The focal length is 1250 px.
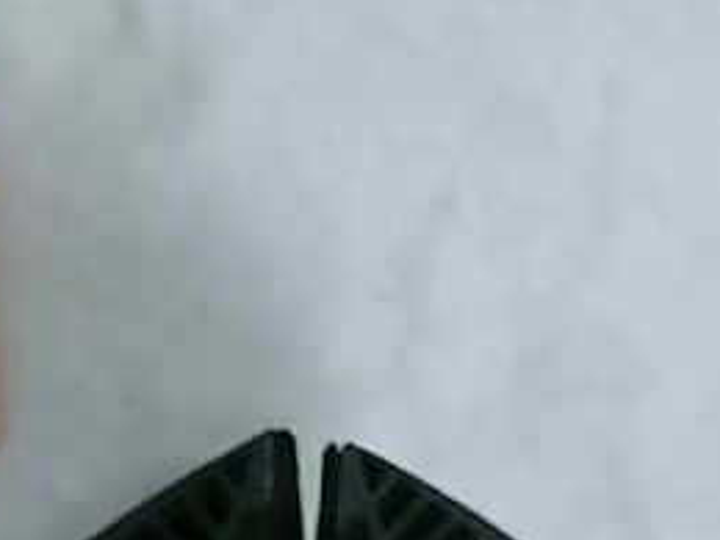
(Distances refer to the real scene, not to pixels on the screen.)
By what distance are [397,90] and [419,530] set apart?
43mm

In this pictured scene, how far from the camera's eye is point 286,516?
118 millimetres

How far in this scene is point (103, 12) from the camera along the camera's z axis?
12.3cm

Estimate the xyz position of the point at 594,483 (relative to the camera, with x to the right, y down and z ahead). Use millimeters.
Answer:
(25, 22, 130)

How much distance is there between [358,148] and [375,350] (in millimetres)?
21

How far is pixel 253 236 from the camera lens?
12.6 cm

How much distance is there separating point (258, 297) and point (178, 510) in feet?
0.078

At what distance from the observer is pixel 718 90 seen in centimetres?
12.5

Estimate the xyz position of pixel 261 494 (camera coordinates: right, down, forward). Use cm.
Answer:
(-0.9, 2.1, 11.6)

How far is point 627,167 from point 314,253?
3.3 cm

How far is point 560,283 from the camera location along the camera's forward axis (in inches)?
5.00

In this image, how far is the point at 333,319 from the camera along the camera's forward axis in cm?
12.7

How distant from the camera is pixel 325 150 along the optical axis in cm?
12.5

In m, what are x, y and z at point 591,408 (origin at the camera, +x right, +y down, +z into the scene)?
(0.024, 0.014, 0.129)

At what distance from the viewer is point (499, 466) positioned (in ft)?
0.424

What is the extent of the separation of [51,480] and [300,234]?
0.036m

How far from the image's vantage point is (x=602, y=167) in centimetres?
12.6
